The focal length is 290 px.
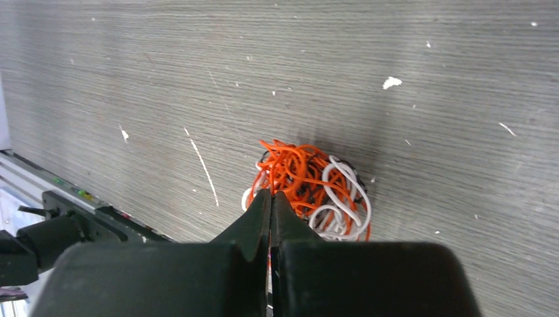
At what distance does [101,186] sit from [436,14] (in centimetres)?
39.4

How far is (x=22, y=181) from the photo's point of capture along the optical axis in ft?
1.605

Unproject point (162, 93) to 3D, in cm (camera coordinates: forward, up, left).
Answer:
(27.4, 6.6, 11.0)

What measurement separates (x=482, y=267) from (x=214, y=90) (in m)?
0.227

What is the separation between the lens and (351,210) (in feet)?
0.514

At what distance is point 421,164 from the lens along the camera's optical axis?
0.570ft

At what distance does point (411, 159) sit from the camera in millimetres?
176

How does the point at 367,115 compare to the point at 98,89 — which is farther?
the point at 98,89

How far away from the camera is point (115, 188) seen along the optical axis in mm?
350

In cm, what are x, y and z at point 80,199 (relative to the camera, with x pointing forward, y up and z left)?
(40.1, -5.3, 27.8)

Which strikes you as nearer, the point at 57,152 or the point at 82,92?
the point at 82,92

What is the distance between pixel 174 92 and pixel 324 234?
19.3 cm

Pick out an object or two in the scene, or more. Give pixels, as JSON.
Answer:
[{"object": "cables", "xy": [310, 185]}]

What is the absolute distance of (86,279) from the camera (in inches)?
1.25

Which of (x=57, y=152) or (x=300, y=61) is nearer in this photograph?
(x=300, y=61)

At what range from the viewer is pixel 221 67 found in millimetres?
234

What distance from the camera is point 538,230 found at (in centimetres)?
15.1

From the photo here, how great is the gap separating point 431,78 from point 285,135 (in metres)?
0.102
